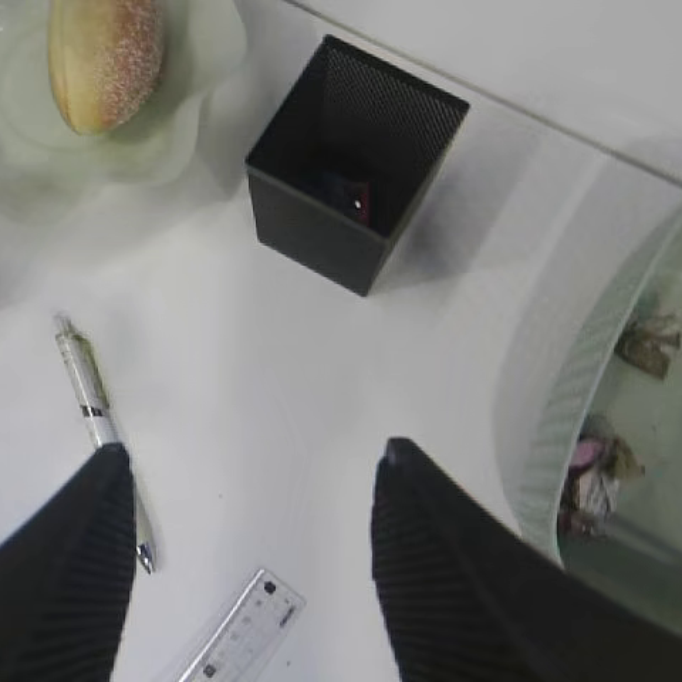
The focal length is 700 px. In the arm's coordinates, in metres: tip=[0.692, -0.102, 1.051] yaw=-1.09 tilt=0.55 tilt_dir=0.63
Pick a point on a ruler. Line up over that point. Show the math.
Ruler: pixel (235, 654)
Where the gripper would land: (283, 417)
Gap right in the image ≈ -0.027 m
Gap up in the image ≈ -0.118 m
Image right, in the arm's axes = (cos(yaw), sin(yaw)) = (cos(-1.09), sin(-1.09)) = (0.462, -0.887)
Image up, in the arm's axes = (-sin(yaw), cos(yaw)) = (0.887, 0.462)
Move = gap right * image right + gap up * image up = -0.027 * (0.462, -0.887) + (-0.118) * (0.887, 0.462) = (-0.117, -0.031) m
Target = tip + move = (0.692, -0.102) + (-0.117, -0.031) = (0.575, -0.133) m
Length of the move = sqrt((-0.117)^2 + (-0.031)^2) = 0.121 m
Already lined up (within 0.02 m)? 0.121 >= 0.02, so no
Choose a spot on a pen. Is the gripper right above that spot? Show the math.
Pen: pixel (74, 347)
Where the gripper would land: (283, 417)
Gap right in the image ≈ -0.116 m
Gap up in the image ≈ 0.040 m
Image right, in the arm's axes = (cos(yaw), sin(yaw)) = (cos(-1.09), sin(-1.09)) = (0.462, -0.887)
Image up, in the arm's axes = (-sin(yaw), cos(yaw)) = (0.887, 0.462)
Move = gap right * image right + gap up * image up = -0.116 * (0.462, -0.887) + 0.040 * (0.887, 0.462) = (-0.018, 0.121) m
Target = tip + move = (0.692, -0.102) + (-0.018, 0.121) = (0.674, 0.019) m
Length of the move = sqrt((-0.018)^2 + 0.121^2) = 0.122 m
Lined up (within 0.02 m)? 0.122 >= 0.02, so no
